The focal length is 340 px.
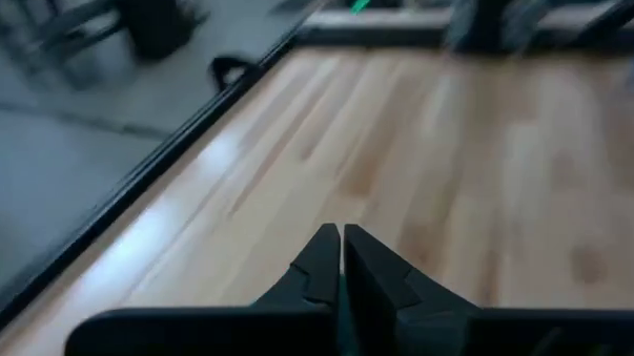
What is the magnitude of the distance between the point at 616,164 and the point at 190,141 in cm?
51.6

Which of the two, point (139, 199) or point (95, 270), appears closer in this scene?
point (95, 270)

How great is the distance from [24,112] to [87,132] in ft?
2.96

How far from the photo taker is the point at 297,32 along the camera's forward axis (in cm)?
71.9

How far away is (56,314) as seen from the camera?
32.0 cm

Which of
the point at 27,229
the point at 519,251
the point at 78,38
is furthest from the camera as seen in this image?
the point at 78,38

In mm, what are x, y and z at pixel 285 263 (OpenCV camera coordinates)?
(-30, 81, 325)

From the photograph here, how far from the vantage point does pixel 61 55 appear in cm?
296.3

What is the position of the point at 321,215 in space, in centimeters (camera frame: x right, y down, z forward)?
(0.5, 4.0, 36.0)

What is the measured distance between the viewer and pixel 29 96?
117.49 inches

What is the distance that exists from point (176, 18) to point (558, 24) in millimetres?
3298

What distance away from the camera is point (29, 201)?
1.89m

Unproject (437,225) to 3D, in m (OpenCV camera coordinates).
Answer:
(0.117, 0.046, 0.328)

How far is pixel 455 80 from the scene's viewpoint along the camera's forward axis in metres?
0.52

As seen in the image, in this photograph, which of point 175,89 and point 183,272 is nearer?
point 183,272

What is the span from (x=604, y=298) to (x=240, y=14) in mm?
4019

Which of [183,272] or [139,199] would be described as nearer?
[183,272]

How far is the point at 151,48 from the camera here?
9.727 feet

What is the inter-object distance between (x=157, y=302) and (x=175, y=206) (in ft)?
0.41

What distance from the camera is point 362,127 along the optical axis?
1.523ft

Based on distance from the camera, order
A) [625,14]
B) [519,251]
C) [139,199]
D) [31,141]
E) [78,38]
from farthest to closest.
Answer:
[78,38], [31,141], [625,14], [139,199], [519,251]

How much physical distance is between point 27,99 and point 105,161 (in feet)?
5.31

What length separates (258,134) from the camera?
1.607 ft
